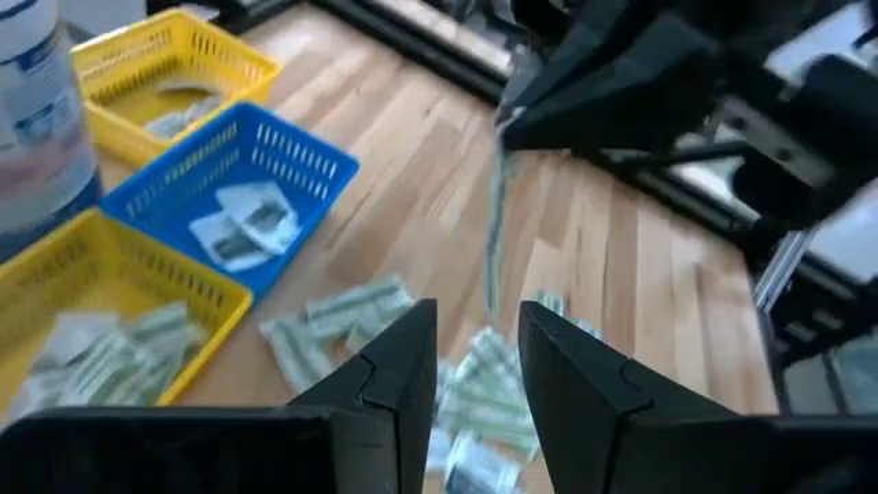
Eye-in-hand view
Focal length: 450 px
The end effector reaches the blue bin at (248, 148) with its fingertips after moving 18.1 cm left, 0.7 cm up and 30.0 cm forward.
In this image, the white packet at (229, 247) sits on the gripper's left.
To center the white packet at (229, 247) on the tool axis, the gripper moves 17.3 cm left and 5.8 cm down.
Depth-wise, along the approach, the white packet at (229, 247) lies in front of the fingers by 22.1 cm.
